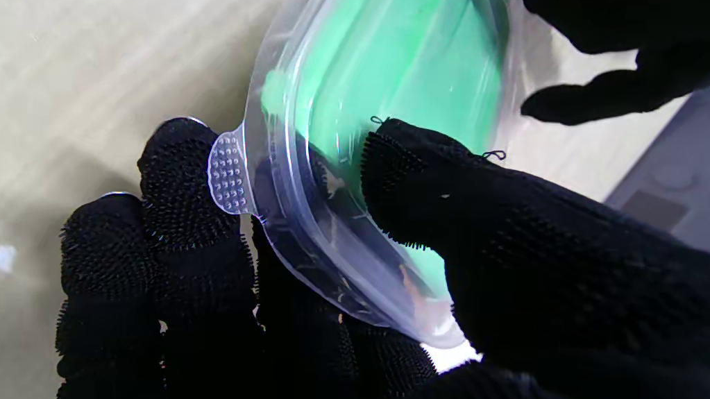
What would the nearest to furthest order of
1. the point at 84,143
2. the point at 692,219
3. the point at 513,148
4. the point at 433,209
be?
the point at 433,209, the point at 84,143, the point at 513,148, the point at 692,219

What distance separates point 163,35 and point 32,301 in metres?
0.09

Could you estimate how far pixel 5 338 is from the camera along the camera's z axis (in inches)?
4.48

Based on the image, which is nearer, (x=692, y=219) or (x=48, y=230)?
(x=48, y=230)

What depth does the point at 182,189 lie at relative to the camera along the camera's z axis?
0.08 m

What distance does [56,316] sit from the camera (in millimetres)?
121

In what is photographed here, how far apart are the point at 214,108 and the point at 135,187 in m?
0.04

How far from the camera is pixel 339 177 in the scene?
0.10 metres

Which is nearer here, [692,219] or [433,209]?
[433,209]

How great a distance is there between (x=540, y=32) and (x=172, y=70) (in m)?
0.21

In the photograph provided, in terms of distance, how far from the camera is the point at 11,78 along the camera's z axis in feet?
0.28

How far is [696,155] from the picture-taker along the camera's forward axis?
485mm

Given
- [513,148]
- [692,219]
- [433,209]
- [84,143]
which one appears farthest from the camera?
[692,219]

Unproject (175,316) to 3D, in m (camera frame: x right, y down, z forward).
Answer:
(-0.043, 0.028, 0.088)

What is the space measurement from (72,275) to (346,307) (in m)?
0.07

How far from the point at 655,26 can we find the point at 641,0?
0.035 ft

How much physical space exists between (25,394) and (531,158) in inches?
12.92

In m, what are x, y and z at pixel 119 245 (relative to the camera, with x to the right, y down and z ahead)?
(-0.054, 0.011, 0.083)

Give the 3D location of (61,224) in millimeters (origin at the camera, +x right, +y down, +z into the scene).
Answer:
(-89, 8, 108)

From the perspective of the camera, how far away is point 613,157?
44.6 centimetres

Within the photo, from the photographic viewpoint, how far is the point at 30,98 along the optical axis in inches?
3.50

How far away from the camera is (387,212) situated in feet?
0.28

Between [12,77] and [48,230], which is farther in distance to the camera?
[48,230]
